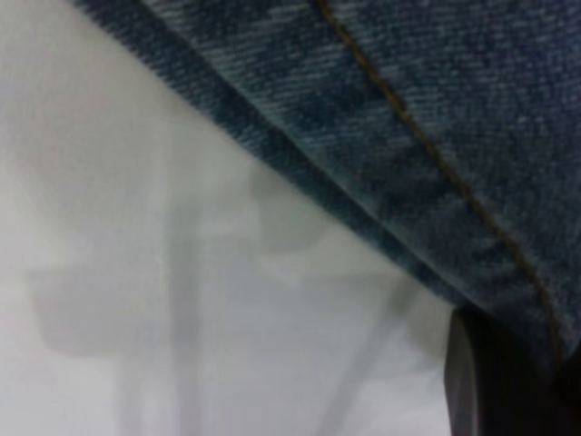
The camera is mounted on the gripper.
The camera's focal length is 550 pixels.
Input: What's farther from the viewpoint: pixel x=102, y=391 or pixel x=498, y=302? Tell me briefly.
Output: I'd go with pixel x=102, y=391.
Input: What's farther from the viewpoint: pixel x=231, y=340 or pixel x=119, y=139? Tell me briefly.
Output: I'd go with pixel x=231, y=340.
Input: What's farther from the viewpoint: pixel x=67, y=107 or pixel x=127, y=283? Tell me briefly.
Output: I'd go with pixel x=127, y=283.
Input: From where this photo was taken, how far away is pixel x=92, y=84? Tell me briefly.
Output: Roughly 4.1 in.
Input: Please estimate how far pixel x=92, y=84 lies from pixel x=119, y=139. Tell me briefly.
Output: Approximately 0.5 in.
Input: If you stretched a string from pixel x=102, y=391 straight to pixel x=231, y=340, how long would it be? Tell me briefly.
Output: The distance is about 1.5 in.
